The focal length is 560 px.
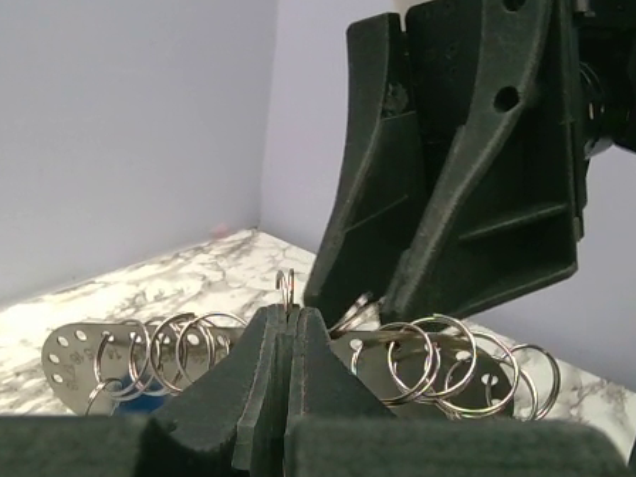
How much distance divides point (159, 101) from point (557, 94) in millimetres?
736

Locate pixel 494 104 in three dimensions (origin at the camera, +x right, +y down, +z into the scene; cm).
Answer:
(5.5, -4.2, 17.5)

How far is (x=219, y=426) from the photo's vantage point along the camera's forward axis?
0.242 ft

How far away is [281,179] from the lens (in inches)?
41.30

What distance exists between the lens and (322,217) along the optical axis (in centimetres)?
101.4

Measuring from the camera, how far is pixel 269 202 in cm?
108.4

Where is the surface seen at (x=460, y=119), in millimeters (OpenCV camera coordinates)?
(53, -44, 209)

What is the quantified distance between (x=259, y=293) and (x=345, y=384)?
760mm

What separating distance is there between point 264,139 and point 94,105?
361mm

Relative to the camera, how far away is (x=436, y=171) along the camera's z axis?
0.217 meters

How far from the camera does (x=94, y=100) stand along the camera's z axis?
74.0 centimetres

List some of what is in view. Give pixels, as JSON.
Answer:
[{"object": "keyring", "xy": [97, 362]}]

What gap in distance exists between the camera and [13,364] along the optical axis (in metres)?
0.619

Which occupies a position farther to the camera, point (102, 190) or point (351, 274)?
point (102, 190)

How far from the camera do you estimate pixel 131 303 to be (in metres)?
0.771

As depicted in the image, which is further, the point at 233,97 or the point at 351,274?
the point at 233,97

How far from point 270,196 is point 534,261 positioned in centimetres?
90.8

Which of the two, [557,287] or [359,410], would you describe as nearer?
[359,410]
